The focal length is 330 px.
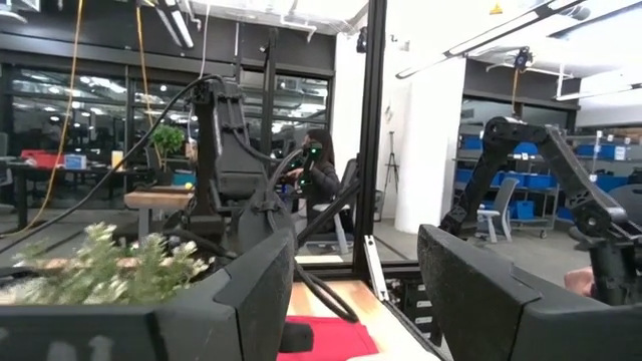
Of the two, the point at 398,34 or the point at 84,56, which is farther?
the point at 398,34

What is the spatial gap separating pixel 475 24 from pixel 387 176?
225.6 cm

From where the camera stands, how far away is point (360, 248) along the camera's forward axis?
79.0 centimetres

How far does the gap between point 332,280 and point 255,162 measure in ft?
1.45

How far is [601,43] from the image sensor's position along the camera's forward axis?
4.25m

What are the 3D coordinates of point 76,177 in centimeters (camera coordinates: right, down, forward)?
(-277.2, -6.6, 359.7)

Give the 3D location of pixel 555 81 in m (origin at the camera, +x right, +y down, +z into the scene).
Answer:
(3.644, -1.614, 5.078)

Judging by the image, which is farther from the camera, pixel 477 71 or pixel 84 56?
pixel 477 71

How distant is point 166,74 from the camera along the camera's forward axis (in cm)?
408.4

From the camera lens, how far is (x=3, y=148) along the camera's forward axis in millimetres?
3506

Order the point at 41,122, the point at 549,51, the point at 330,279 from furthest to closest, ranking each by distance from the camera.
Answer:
the point at 549,51 → the point at 41,122 → the point at 330,279

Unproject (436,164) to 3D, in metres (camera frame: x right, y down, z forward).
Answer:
(1.514, -0.255, 4.376)

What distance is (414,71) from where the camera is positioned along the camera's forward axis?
4506 millimetres

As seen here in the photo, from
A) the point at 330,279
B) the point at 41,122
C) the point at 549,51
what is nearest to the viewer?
the point at 330,279

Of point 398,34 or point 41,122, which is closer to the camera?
point 41,122

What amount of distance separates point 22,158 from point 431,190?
15.665 ft

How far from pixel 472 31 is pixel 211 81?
13.668 feet

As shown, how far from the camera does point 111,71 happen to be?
392.0 centimetres

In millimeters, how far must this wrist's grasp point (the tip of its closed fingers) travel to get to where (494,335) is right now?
52

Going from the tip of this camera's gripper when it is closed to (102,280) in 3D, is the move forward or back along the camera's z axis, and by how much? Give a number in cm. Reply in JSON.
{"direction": "forward", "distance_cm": 8.3}

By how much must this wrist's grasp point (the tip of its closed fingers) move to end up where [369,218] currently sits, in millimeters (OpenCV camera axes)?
(99, 64, 681)

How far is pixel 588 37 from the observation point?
4.18 metres

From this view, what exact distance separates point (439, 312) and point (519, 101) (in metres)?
5.96

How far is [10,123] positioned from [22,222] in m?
1.18

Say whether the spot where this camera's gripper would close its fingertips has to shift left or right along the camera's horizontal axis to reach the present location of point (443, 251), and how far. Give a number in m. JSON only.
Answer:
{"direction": "right", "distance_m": 0.022}

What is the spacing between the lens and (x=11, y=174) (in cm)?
346.5

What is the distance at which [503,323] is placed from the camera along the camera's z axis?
63 mm
